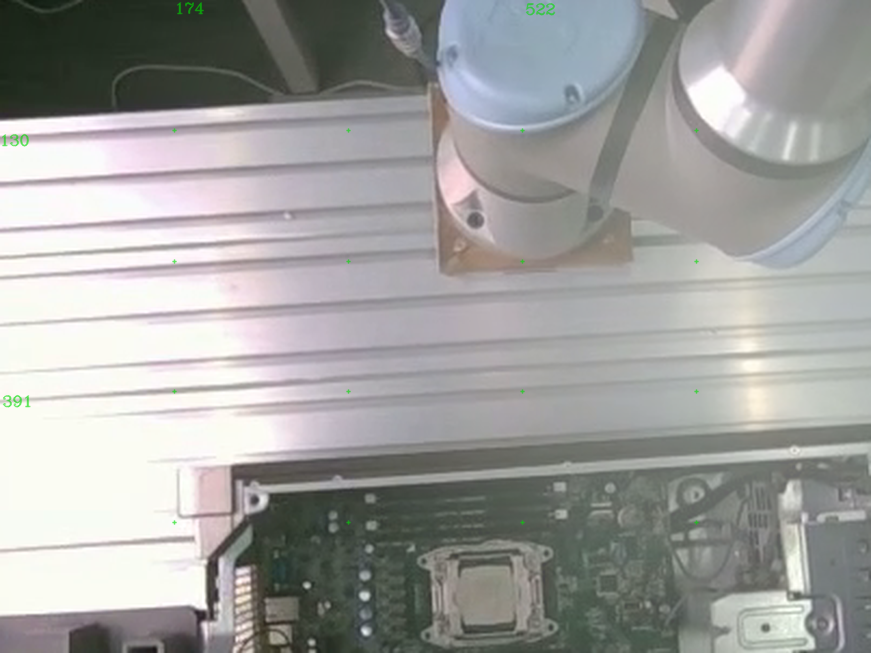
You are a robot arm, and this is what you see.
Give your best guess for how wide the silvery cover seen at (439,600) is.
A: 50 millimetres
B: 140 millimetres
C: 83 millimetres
C
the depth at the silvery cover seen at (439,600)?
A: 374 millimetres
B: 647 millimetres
B
